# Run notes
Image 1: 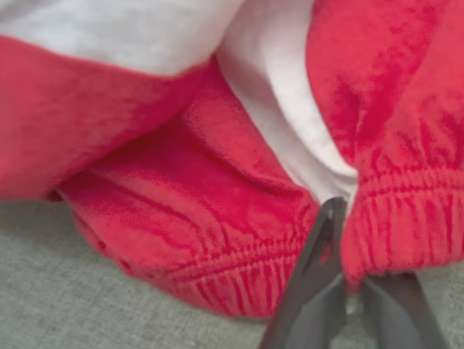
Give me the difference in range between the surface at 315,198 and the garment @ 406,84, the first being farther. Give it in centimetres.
2.0

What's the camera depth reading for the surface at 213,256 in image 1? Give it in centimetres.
11.2

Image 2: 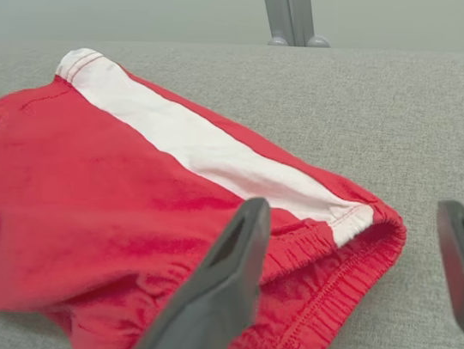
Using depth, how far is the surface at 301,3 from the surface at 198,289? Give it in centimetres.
68.2

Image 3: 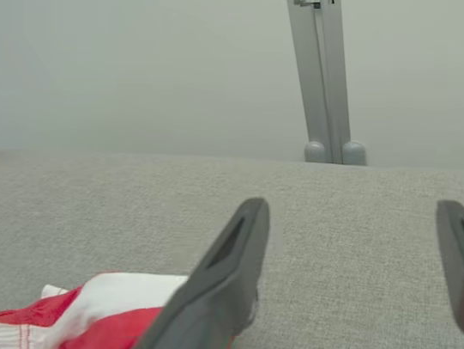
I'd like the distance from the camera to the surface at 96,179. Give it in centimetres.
48.9

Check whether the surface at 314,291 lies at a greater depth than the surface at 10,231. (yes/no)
no

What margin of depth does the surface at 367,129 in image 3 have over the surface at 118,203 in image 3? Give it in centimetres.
25.9

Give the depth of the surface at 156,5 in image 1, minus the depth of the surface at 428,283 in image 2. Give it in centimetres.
-9.8

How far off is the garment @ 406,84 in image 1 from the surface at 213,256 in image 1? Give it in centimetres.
6.4

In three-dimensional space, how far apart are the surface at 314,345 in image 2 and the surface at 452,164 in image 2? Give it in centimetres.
15.1

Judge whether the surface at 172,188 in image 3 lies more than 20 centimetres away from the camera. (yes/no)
yes

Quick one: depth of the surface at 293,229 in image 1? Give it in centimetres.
10.7

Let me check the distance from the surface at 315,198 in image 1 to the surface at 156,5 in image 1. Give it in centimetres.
5.7

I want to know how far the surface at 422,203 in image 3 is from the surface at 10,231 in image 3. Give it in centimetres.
36.4

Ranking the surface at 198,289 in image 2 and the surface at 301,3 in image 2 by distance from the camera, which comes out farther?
surface at 301,3 in image 2

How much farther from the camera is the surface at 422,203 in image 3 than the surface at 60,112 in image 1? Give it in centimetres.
22.5

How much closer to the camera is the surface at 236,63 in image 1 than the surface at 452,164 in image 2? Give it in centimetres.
12.9

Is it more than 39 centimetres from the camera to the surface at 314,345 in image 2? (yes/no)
no

